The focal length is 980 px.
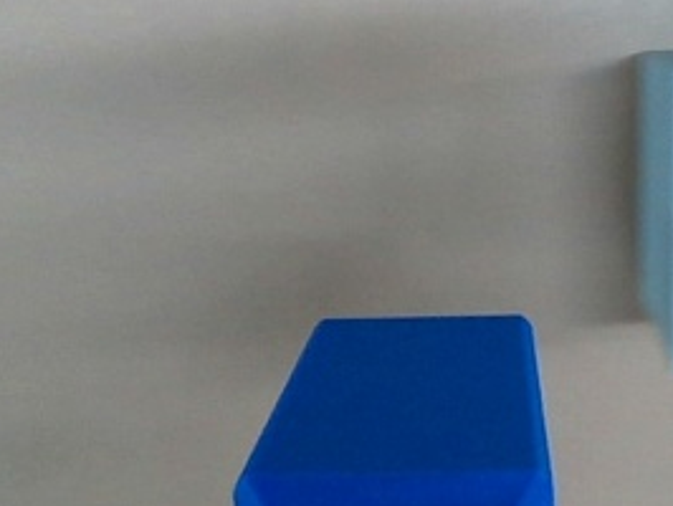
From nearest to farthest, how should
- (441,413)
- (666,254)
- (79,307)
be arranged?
(441,413) → (666,254) → (79,307)

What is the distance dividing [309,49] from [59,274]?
5.12 inches

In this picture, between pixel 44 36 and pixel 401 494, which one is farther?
pixel 44 36

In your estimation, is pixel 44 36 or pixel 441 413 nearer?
pixel 441 413

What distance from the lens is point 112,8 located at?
0.36m

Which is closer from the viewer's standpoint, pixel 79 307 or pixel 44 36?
pixel 44 36

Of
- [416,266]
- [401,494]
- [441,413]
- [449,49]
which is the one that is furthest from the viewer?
[416,266]

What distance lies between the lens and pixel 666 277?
0.943 ft

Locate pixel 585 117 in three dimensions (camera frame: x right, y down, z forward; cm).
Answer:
(8.9, -4.8, 33.8)

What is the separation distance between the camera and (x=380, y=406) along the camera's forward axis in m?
0.17

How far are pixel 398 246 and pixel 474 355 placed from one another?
7.02 inches

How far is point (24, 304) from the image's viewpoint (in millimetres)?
393

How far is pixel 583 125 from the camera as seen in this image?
33.9 centimetres

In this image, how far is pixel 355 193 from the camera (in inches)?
14.16

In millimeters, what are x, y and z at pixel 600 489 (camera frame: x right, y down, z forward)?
(103, 93, 374)

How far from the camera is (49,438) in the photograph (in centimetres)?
40.7

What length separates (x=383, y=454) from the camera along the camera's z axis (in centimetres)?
14.7

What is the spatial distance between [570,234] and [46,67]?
7.85 inches

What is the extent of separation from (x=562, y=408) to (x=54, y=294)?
19.9cm

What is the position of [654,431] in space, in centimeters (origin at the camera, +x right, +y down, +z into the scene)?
(12.2, 6.9, 36.4)

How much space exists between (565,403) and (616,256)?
6.1 centimetres

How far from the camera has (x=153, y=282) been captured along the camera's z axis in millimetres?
382

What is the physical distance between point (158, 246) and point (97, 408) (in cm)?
7.2
